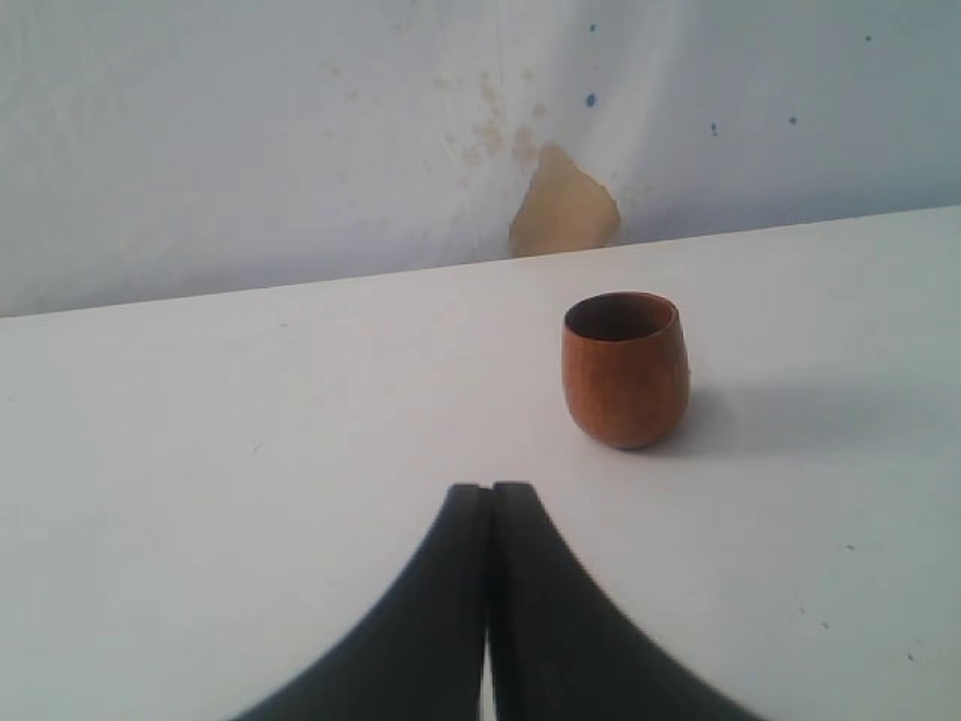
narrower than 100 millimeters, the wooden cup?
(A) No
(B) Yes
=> B
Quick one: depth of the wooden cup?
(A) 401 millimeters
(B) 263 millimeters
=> A
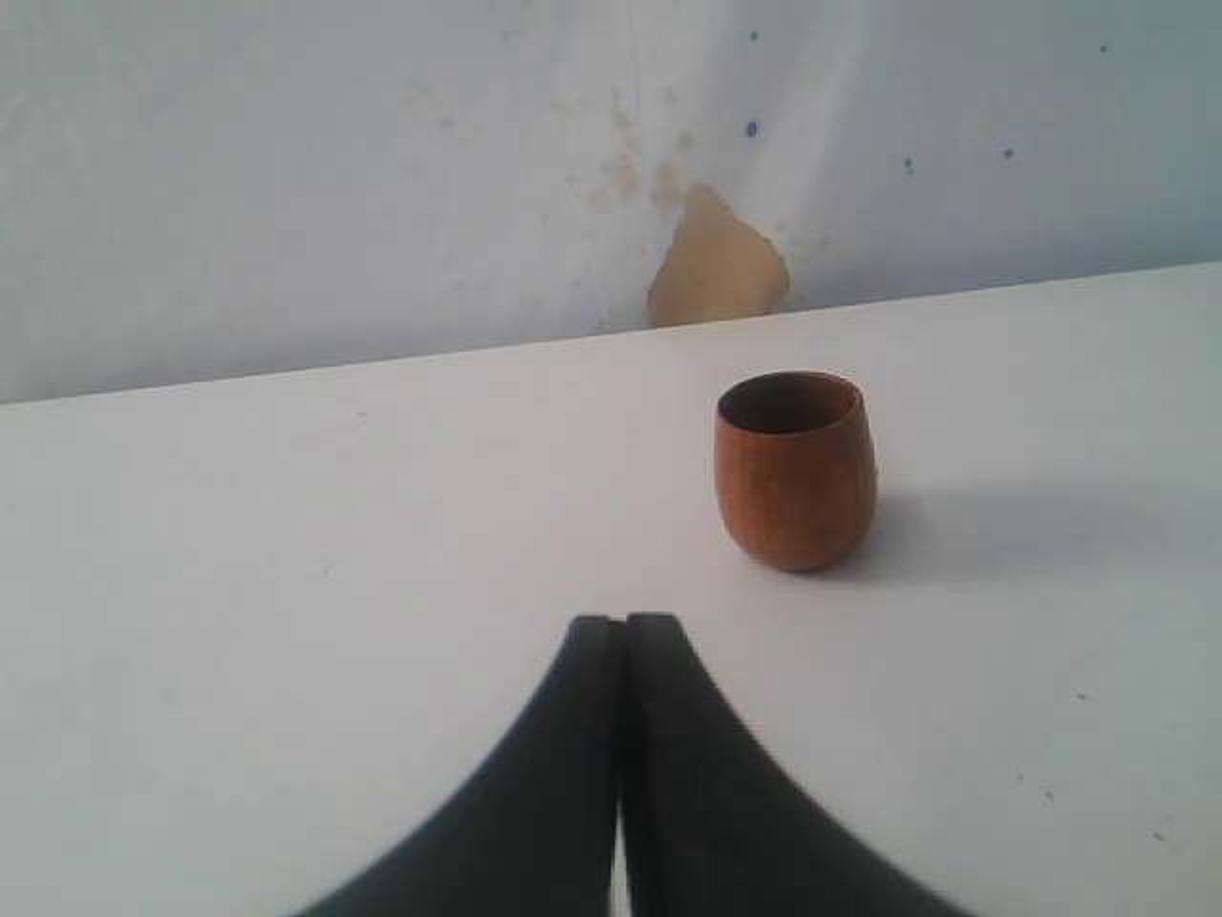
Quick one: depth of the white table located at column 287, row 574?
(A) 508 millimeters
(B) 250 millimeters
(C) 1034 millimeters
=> A
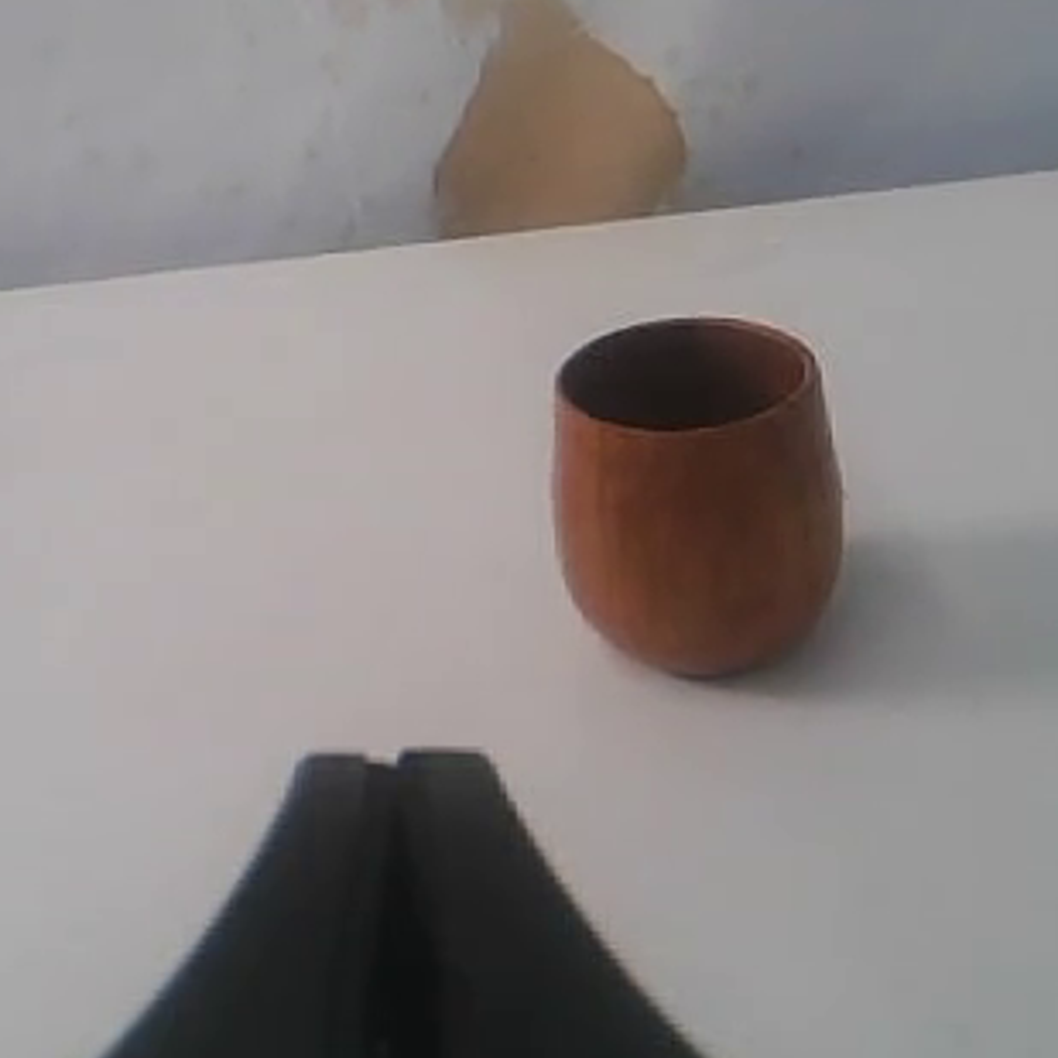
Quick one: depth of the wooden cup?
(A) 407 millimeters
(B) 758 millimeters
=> A
